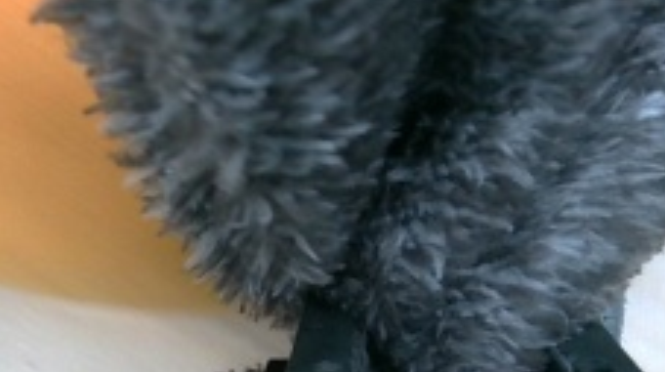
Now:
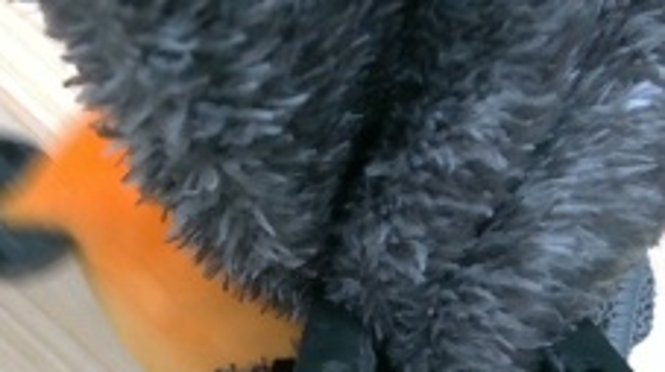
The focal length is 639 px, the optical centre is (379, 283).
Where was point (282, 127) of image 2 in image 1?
moved
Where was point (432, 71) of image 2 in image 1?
moved
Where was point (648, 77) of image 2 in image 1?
moved
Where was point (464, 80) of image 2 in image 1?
moved
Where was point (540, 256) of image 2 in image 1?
moved
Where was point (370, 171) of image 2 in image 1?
moved
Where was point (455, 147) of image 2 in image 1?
moved
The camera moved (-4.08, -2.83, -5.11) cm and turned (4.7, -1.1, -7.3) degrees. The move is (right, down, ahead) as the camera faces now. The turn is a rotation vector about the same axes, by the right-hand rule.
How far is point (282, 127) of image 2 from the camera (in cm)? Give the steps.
Match in image 1: it moved, so can't triangulate
Depth by eye ≈ 6.8 cm
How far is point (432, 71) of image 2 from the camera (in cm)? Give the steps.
Match in image 1: it moved, so can't triangulate
Depth by eye ≈ 7.3 cm
